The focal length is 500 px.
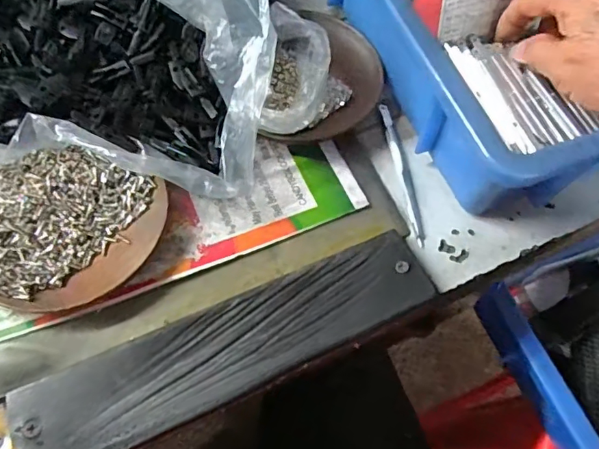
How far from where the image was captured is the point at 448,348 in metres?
0.91

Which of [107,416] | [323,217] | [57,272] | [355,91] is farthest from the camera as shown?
[355,91]

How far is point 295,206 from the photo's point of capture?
0.32 metres

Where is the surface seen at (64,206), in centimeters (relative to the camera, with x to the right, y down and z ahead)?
(-13.3, -1.0, 28.7)

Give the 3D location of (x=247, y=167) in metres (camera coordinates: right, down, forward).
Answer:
(-0.031, -0.034, 0.298)

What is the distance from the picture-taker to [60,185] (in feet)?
0.95

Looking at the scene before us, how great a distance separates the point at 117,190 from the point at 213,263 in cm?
7.2

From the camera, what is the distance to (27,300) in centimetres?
26.9

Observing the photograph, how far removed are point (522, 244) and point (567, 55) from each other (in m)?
0.11

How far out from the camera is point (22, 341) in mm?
270

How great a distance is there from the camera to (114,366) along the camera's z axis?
260 mm

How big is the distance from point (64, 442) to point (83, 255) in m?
0.10

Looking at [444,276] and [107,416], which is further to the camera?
[444,276]

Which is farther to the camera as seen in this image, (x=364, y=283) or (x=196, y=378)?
(x=364, y=283)

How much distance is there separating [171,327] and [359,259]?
4.38 inches

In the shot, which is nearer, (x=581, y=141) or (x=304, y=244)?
(x=581, y=141)

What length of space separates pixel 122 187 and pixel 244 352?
0.12 metres

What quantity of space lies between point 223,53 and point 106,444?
218mm

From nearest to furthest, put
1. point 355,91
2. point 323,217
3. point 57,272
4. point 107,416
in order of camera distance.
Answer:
1. point 107,416
2. point 57,272
3. point 323,217
4. point 355,91

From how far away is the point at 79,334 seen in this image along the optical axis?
27.6cm

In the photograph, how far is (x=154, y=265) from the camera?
0.954 ft

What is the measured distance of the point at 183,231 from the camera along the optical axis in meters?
0.30

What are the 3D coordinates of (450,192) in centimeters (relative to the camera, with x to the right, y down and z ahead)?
(9.8, -2.1, 32.7)
